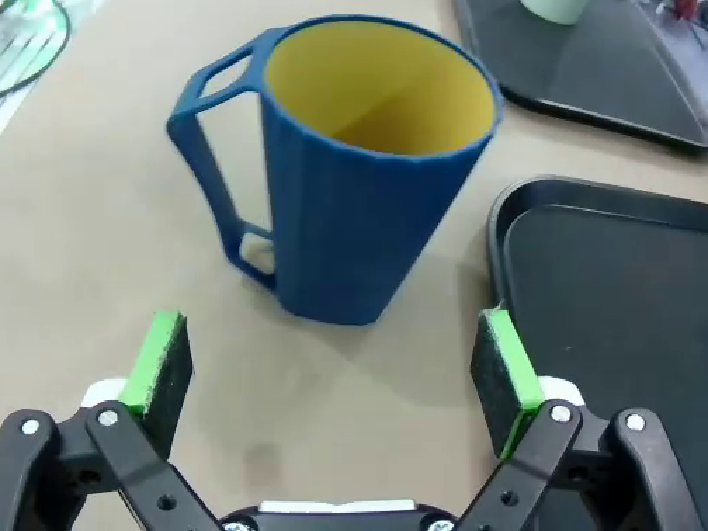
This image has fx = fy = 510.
Prompt: Which way should the camera pan to push the black tray at [604, 70] further from the centre of the view, left or right?
Response: Left.

Prompt: Stitching this image onto the left end of a panorama, would the black tray at [604, 70] sit nearer the stitch line than the far edge?
Response: Yes.

